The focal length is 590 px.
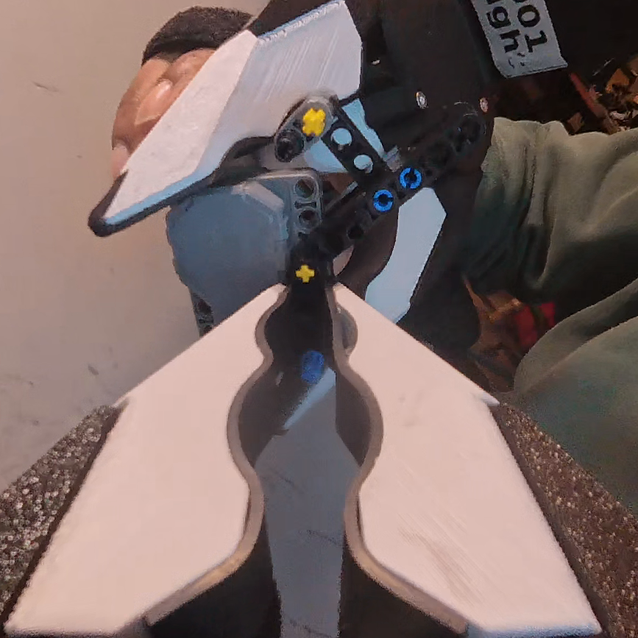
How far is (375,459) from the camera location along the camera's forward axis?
85 mm

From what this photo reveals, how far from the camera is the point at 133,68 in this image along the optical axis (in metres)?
0.337

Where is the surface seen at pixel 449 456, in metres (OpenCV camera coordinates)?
(0.019, 0.021, 0.086)

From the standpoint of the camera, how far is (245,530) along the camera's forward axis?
2.89 inches

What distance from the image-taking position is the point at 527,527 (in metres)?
0.074

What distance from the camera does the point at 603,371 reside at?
0.305m

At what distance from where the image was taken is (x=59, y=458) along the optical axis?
8.6 cm

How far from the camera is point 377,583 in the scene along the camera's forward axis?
6.8 centimetres

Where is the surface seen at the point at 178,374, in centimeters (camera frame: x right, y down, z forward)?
(-2.5, 1.0, 10.3)

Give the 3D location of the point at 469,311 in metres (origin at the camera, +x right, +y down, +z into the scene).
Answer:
(0.110, -0.003, 0.433)

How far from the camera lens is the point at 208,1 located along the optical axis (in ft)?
1.534

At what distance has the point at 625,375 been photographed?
11.70 inches
